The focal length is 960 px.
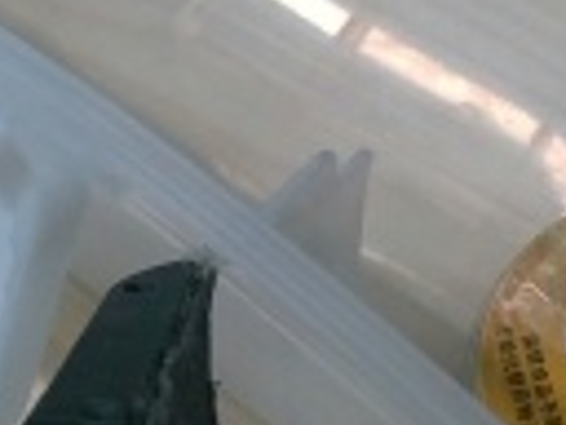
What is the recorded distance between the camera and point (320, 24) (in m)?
0.224

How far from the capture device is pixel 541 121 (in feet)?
0.692

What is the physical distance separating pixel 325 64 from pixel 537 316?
0.257 feet

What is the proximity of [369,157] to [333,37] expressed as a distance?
3.1cm

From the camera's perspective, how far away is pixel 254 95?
0.716ft

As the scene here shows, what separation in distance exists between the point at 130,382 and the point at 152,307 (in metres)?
0.016

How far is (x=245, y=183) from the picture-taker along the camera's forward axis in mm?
210

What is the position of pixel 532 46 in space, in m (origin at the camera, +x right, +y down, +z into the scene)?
(0.057, -0.038, 0.218)

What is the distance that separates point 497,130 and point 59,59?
0.330 ft

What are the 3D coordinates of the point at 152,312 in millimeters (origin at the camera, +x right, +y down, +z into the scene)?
(-12, 10, 92)

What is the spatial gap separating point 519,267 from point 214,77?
83 millimetres

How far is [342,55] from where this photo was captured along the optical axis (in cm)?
22.1

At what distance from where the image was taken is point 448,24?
22.2cm

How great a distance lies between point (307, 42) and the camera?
223mm

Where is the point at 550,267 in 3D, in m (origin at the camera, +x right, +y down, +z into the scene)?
(0.051, 0.011, 0.180)

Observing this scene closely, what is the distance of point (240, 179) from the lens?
21.1cm

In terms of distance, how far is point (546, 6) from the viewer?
0.728ft
